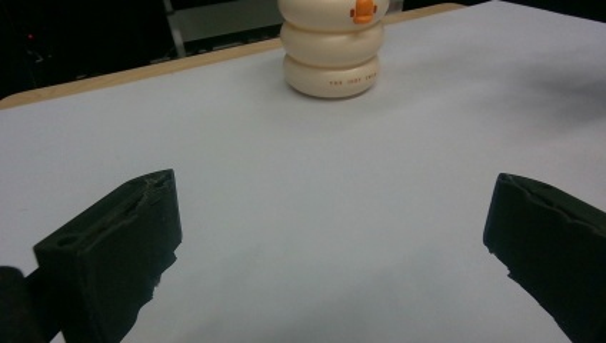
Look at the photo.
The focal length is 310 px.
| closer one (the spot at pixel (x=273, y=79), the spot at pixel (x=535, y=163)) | the spot at pixel (x=535, y=163) |
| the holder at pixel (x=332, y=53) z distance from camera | 0.278 meters |
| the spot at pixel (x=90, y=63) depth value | 1.555 meters |
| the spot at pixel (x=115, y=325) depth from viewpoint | 0.062 meters |
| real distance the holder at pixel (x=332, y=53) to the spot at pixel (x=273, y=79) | 0.097 meters |
